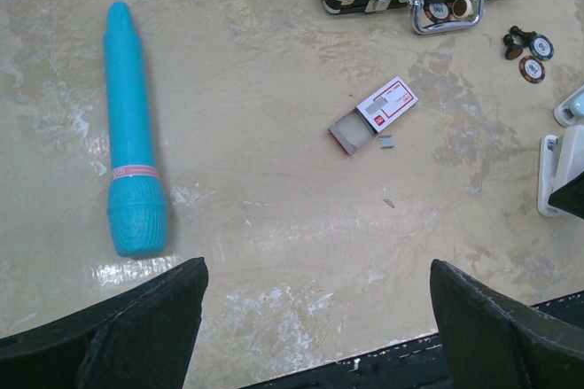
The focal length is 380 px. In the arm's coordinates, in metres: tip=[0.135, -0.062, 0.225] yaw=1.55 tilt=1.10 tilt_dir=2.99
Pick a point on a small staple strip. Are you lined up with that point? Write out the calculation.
Small staple strip: pixel (387, 143)
Where the gripper would land if lowered straight down: (268, 285)
Offset right in the image ≈ 0.121 m
Offset up in the image ≈ 0.153 m
Image right, in the arm's axes = (cos(yaw), sin(yaw)) = (cos(1.55), sin(1.55)) = (0.021, 1.000)
Image up, in the arm's axes = (-sin(yaw), cos(yaw)) = (-1.000, 0.021)
Move = offset right × image right + offset up × image up = 0.121 × (0.021, 1.000) + 0.153 × (-1.000, 0.021) = (-0.150, 0.124) m
Goal = tip + move = (0.135, -0.062) + (-0.150, 0.124) = (-0.015, 0.062) m
Length of the move = √((-0.150)² + 0.124²) = 0.195 m
Lined up (within 0.02 m)? 0.195 ≥ 0.02, so no
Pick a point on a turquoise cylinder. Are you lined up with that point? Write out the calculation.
Turquoise cylinder: pixel (129, 135)
Where the gripper would land if lowered straight down: (268, 285)
Offset right in the image ≈ -0.123 m
Offset up in the image ≈ 0.117 m
Image right, in the arm's axes = (cos(yaw), sin(yaw)) = (cos(1.55), sin(1.55)) = (0.021, 1.000)
Image up, in the arm's axes = (-sin(yaw), cos(yaw)) = (-1.000, 0.021)
Move = offset right × image right + offset up × image up = -0.123 × (0.021, 1.000) + 0.117 × (-1.000, 0.021) = (-0.120, -0.121) m
Goal = tip + move = (0.135, -0.062) + (-0.120, -0.121) = (0.015, -0.183) m
Length of the move = √((-0.120)² + (-0.121)²) = 0.170 m
Lined up (within 0.02 m)? 0.170 ≥ 0.02, so no
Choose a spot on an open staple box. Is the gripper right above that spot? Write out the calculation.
Open staple box: pixel (374, 115)
Where the gripper would land if lowered straight down: (268, 285)
Offset right in the image ≈ 0.100 m
Offset up in the image ≈ 0.177 m
Image right, in the arm's axes = (cos(yaw), sin(yaw)) = (cos(1.55), sin(1.55)) = (0.021, 1.000)
Image up, in the arm's axes = (-sin(yaw), cos(yaw)) = (-1.000, 0.021)
Move = offset right × image right + offset up × image up = 0.100 × (0.021, 1.000) + 0.177 × (-1.000, 0.021) = (-0.175, 0.104) m
Goal = tip + move = (0.135, -0.062) + (-0.175, 0.104) = (-0.040, 0.042) m
Length of the move = √((-0.175)² + 0.104²) = 0.204 m
Lined up (within 0.02 m)? 0.204 ≥ 0.02, so no
